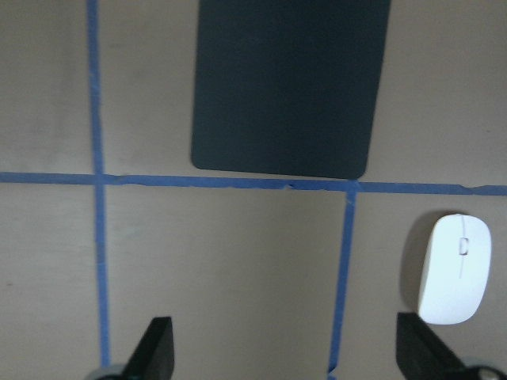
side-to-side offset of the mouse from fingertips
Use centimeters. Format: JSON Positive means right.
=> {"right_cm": 17.1}
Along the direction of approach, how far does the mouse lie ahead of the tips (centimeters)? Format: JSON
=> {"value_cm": 17.2}
